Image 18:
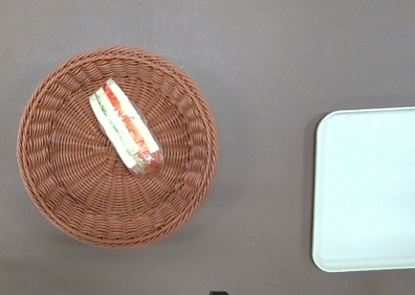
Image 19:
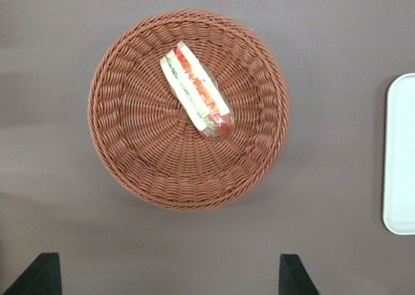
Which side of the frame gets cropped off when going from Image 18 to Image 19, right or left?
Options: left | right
right
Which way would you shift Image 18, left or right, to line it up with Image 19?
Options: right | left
right
